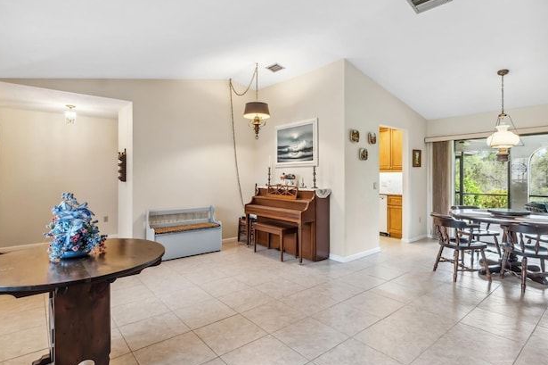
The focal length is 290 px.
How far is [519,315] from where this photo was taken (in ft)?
8.78

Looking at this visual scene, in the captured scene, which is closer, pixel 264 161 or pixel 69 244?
pixel 69 244

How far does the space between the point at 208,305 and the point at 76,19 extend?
2.90 m

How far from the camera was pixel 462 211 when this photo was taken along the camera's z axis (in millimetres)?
4197

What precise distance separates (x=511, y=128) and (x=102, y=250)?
6069 millimetres

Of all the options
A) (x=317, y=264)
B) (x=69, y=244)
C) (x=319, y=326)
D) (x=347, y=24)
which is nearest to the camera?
(x=69, y=244)

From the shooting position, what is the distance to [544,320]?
2.59m

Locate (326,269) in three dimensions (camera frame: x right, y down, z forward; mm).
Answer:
(723, 1199, 4019)

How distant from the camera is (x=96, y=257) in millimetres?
1812

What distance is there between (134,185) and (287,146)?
2625 mm

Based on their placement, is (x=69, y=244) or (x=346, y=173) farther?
(x=346, y=173)

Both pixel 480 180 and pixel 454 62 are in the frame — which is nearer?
pixel 454 62

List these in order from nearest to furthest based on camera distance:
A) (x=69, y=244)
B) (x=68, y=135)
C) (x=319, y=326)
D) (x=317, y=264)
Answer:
(x=69, y=244) < (x=319, y=326) < (x=317, y=264) < (x=68, y=135)

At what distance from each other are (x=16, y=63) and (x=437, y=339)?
495 cm

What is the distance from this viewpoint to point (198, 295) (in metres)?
3.17

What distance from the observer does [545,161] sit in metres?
4.96

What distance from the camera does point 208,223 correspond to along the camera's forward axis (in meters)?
5.21

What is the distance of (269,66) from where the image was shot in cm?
477

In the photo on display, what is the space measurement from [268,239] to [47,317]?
3204 mm

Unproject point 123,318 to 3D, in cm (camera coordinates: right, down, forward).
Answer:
(-136, 123, 266)

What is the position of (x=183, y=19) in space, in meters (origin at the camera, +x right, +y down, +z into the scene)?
(-0.91, -1.64, 2.93)

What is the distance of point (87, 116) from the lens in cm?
561

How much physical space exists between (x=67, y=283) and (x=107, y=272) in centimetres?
18
